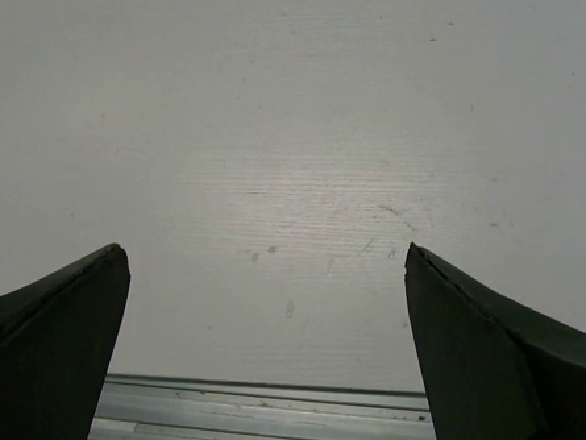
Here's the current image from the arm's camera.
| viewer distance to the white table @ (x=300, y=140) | 452 mm |
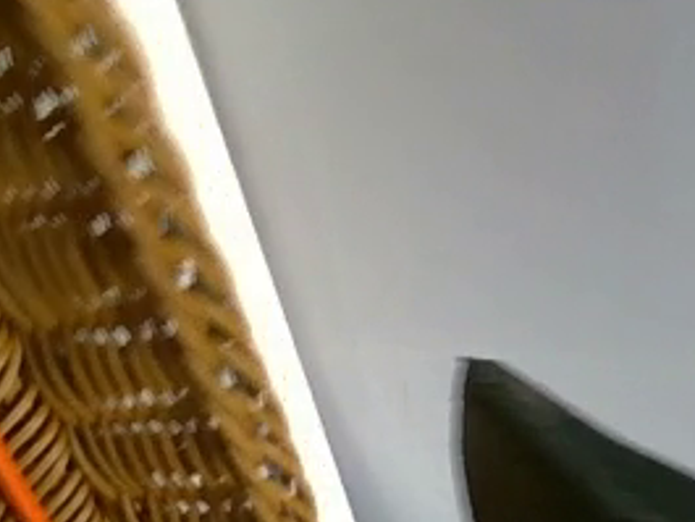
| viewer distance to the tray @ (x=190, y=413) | 227 mm |
